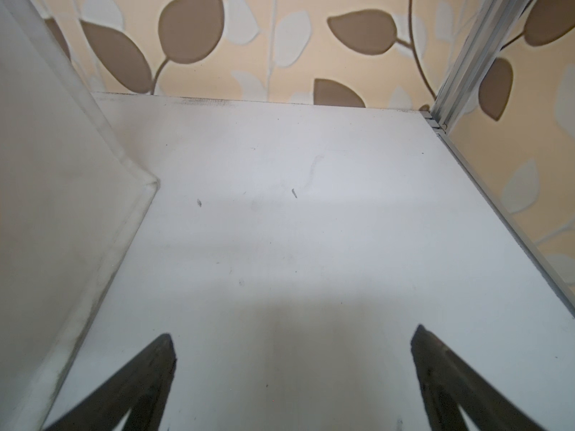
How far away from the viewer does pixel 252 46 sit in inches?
14.54

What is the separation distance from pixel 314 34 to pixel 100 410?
0.431 metres

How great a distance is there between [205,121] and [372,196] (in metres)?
0.254

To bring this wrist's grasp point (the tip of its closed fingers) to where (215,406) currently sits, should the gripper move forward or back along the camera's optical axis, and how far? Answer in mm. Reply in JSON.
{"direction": "forward", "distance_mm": 49}

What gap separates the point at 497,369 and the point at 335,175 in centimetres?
21.1

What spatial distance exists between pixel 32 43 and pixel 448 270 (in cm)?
34.7

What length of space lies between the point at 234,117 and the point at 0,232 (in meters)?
0.284

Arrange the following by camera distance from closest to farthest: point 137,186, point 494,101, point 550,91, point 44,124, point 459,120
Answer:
1. point 44,124
2. point 137,186
3. point 550,91
4. point 494,101
5. point 459,120

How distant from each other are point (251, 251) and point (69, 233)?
133mm

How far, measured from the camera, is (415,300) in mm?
199

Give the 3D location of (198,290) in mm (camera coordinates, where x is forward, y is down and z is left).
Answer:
(188, 54, 69)

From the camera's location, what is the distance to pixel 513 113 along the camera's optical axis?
329 mm

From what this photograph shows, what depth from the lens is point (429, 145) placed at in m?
0.358

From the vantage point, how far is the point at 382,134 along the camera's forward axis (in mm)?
369

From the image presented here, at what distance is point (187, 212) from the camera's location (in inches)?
9.36

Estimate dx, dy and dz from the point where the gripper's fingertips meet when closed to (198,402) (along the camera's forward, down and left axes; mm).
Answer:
(50, 54, 54)

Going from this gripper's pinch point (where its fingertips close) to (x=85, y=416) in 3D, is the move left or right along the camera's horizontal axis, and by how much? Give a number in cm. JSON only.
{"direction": "left", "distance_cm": 5.2}

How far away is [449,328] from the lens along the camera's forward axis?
0.186 m

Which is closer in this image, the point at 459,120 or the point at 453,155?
the point at 453,155

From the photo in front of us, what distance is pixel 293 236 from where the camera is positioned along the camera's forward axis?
229mm

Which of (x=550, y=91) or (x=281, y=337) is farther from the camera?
(x=550, y=91)

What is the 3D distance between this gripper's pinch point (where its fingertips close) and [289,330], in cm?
8.5

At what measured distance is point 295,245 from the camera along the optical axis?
222 mm

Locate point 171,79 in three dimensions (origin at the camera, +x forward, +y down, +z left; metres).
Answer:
(0.399, -0.211, 0.192)

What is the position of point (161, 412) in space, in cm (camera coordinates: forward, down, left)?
(8.9, 6.7, 4.6)

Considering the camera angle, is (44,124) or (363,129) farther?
(363,129)

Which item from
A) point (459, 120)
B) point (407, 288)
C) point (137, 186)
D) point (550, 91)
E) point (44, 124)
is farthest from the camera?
point (459, 120)
